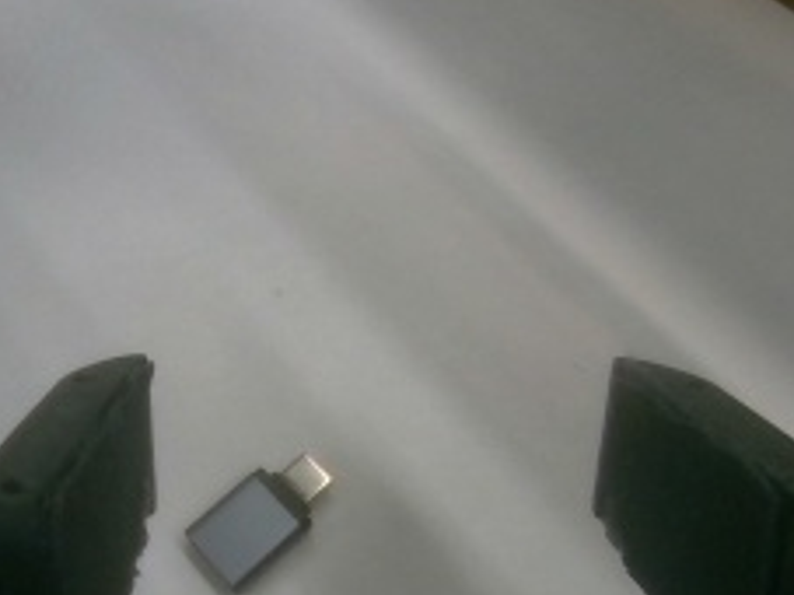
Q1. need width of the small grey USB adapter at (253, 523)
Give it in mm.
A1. 13 mm

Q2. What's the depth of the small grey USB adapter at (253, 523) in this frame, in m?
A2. 0.135 m

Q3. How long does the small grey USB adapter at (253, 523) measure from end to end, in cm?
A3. 2.7 cm

